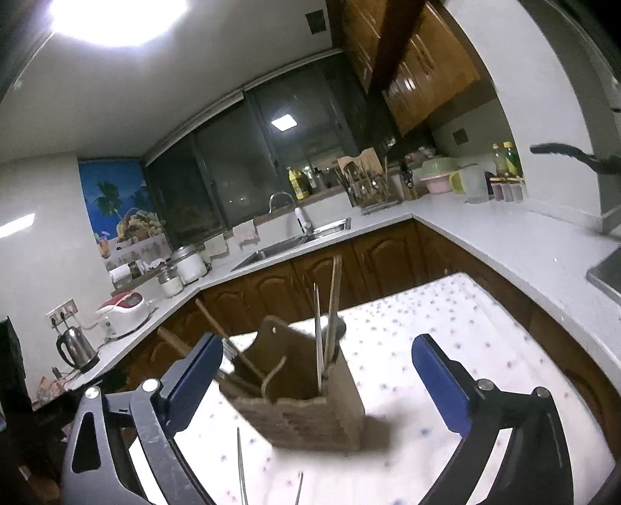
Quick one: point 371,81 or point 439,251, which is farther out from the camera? point 371,81
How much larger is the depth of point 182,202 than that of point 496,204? about 135.8 centimetres
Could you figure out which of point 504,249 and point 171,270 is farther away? point 171,270
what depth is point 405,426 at about 24.1 centimetres
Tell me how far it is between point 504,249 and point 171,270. about 189.4 centimetres
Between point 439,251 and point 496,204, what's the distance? about 31.8 centimetres
